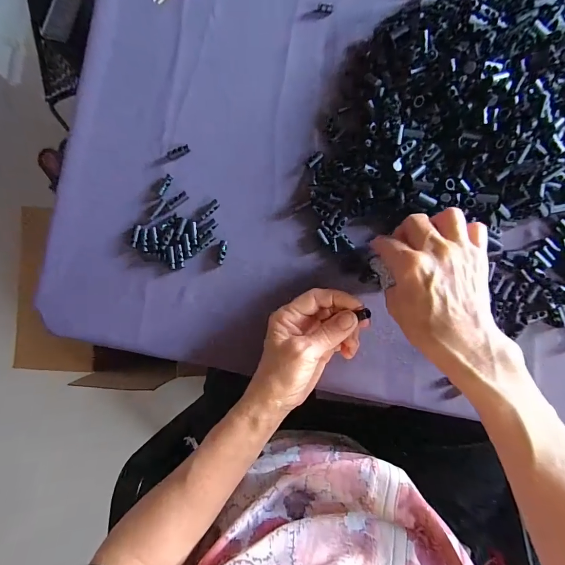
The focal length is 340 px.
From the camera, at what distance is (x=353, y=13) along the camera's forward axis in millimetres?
363

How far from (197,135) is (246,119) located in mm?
56

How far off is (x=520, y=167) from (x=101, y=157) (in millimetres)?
411

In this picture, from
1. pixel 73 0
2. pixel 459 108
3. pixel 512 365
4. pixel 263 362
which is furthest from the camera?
pixel 73 0

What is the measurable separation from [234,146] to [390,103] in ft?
0.512

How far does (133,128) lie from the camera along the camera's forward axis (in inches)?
14.56

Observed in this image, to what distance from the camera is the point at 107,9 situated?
1.285 feet

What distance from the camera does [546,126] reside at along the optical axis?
0.317m

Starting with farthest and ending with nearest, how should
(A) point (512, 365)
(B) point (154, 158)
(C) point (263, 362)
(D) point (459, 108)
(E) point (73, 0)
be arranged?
(E) point (73, 0), (B) point (154, 158), (D) point (459, 108), (C) point (263, 362), (A) point (512, 365)

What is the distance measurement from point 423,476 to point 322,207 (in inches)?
13.56

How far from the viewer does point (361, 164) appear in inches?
12.96

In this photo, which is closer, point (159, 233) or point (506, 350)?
point (506, 350)

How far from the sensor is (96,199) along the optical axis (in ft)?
1.170

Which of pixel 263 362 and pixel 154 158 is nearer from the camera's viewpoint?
pixel 263 362

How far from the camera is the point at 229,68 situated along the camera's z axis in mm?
376

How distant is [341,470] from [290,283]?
190 millimetres

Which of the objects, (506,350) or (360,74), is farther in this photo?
(360,74)

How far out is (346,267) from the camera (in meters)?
0.334

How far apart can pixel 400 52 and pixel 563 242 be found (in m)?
0.227

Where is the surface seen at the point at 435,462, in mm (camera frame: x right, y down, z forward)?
(180, 214, 411)

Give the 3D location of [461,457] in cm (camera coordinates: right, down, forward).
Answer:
(20.1, 19.9, 39.6)

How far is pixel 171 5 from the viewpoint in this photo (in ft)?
1.275

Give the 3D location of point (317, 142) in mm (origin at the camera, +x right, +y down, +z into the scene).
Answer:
(34, -141, 351)
